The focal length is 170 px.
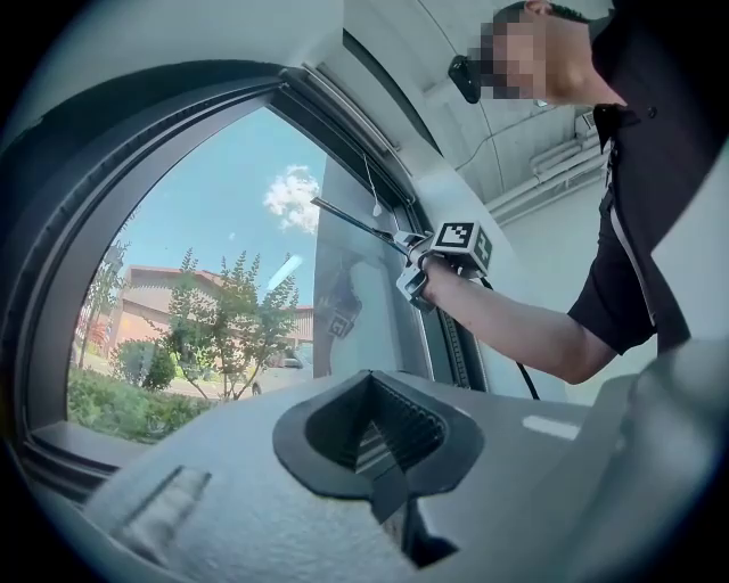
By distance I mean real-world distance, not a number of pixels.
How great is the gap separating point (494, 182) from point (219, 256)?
2.62 meters

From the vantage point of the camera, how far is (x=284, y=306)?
0.31 meters

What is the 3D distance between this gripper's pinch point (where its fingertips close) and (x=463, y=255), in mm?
206

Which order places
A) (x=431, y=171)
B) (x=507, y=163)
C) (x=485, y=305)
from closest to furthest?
(x=485, y=305)
(x=431, y=171)
(x=507, y=163)

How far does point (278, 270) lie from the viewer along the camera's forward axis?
32.0 cm

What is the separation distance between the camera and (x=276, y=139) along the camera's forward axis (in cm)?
36.9

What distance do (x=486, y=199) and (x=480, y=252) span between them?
8.017ft

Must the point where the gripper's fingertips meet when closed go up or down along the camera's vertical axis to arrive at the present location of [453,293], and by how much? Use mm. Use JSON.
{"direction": "up", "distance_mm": 44}

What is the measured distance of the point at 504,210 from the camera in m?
1.54

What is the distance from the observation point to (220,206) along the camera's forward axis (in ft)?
0.82

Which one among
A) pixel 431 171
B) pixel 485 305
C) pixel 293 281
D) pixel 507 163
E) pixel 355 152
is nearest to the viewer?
pixel 485 305

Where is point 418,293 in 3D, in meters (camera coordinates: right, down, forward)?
(0.086, 0.010, 0.288)

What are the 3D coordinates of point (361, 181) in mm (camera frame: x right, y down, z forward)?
(-28, -435, 638)

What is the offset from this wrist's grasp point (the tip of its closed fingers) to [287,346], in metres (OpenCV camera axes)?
(-0.159, 0.058, 0.185)

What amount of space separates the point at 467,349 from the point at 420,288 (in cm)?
32.0

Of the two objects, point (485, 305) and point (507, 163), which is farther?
point (507, 163)

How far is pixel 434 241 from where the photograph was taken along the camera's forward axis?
10.27 inches

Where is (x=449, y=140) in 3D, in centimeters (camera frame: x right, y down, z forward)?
(68.9, -125.3, 111.5)

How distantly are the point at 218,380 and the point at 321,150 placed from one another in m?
0.72

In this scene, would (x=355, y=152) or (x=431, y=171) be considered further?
(x=431, y=171)

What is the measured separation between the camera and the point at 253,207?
0.998 feet

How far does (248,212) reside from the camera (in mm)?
295

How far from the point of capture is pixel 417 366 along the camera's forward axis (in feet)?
1.64

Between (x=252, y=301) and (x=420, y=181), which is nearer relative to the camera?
(x=252, y=301)

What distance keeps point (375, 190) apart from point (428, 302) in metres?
0.58

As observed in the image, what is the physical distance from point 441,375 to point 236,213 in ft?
2.08

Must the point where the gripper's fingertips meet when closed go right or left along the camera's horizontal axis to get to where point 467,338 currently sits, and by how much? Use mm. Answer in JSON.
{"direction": "right", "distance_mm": 289}
